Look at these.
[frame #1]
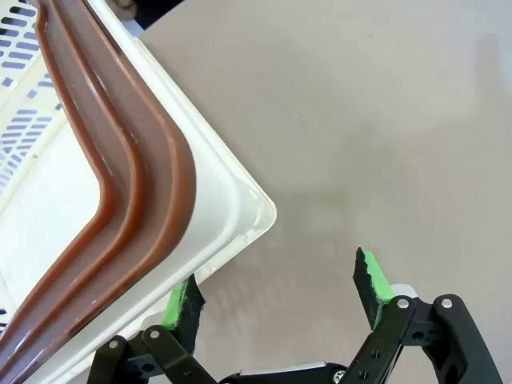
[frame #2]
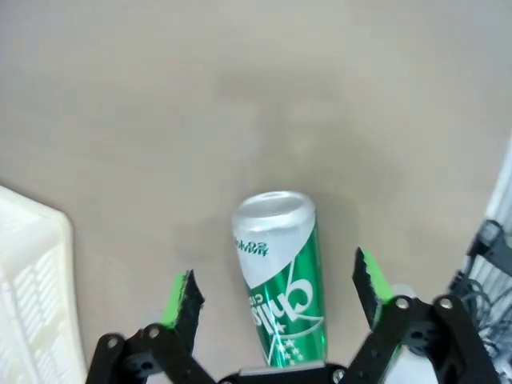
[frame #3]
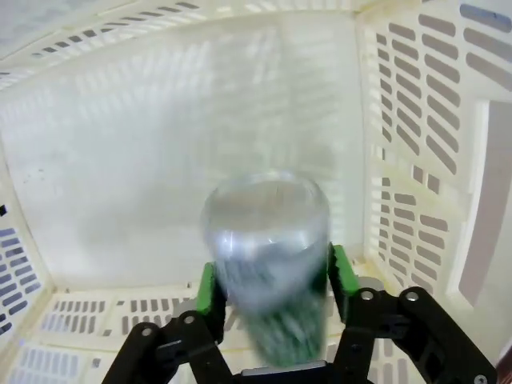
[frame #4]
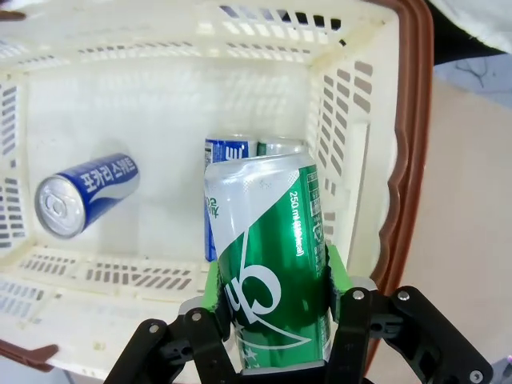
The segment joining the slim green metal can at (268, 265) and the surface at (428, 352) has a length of 7 cm.
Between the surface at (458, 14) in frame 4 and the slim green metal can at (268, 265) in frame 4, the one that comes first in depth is the slim green metal can at (268, 265) in frame 4.
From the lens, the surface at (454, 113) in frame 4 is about 32 cm away.
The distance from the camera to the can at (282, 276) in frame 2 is 16 cm.
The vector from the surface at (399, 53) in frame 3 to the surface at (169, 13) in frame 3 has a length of 15 cm.
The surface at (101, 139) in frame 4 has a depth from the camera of 30 cm.
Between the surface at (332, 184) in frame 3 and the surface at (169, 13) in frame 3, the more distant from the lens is the surface at (332, 184) in frame 3.
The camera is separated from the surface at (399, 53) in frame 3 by 15 cm.
